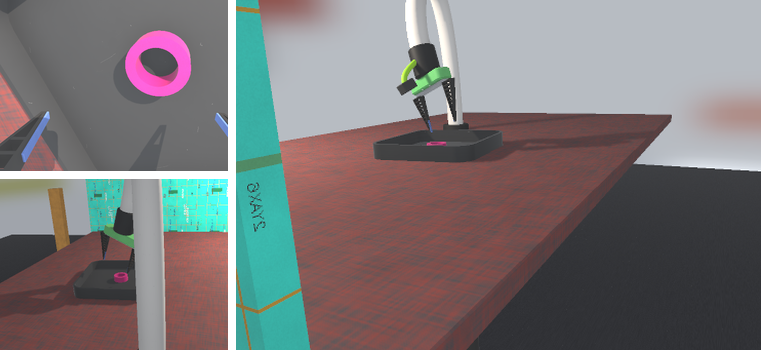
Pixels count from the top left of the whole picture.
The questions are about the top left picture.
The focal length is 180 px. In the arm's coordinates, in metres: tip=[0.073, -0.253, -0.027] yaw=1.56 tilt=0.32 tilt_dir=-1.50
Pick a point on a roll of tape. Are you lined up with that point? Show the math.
Roll of tape: at (152, 80)
Spot straight below the gripper: (144, 85)
Error right in the picture ≈ 0.005 m
Error up in the picture ≈ 0.002 m
Picture right, in the arm's axes = (cos(yaw), sin(yaw)) = (cos(1.56), sin(1.56)) = (0.011, 1.000)
Picture up, in the arm's axes = (-sin(yaw), cos(yaw)) = (-1.000, 0.011)
Move = error right * picture right + error up * picture up = 0.005 * (0.011, 1.000) + 0.002 * (-1.000, 0.011) = (-0.002, 0.005) m
Goal = tip + move = (0.073, -0.253) + (-0.002, 0.005) = (0.071, -0.248) m
Distance to move = sqrt((-0.002)^2 + 0.005^2) = 0.005 m
Lined up (within 0.02 m)? 0.005 < 0.02, so yes
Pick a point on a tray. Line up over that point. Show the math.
Tray: at (89, 34)
Spot straight below the gripper: (144, 85)
Error right in the picture ≈ -0.056 m
Error up in the picture ≈ 0.033 m
Picture right, in the arm's axes = (cos(yaw), sin(yaw)) = (cos(1.56), sin(1.56)) = (0.011, 1.000)
Picture up, in the arm's axes = (-sin(yaw), cos(yaw)) = (-1.000, 0.011)
Move = error right * picture right + error up * picture up = -0.056 * (0.011, 1.000) + 0.033 * (-1.000, 0.011) = (-0.034, -0.056) m
Goal = tip + move = (0.073, -0.253) + (-0.034, -0.056) = (0.039, -0.309) m
Distance to move = sqrt((-0.034)^2 + (-0.056)^2) = 0.066 m
Lined up already (within 0.02 m)? 0.066 >= 0.02, so no
